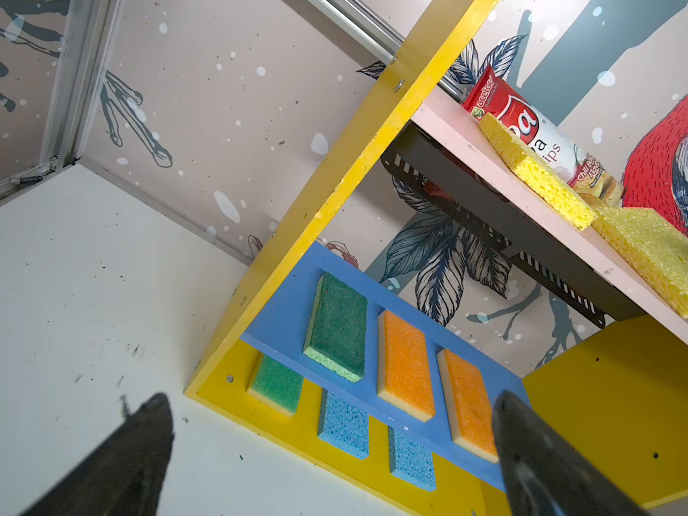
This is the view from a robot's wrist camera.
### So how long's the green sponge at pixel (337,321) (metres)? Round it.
0.11

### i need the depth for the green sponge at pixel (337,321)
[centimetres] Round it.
41

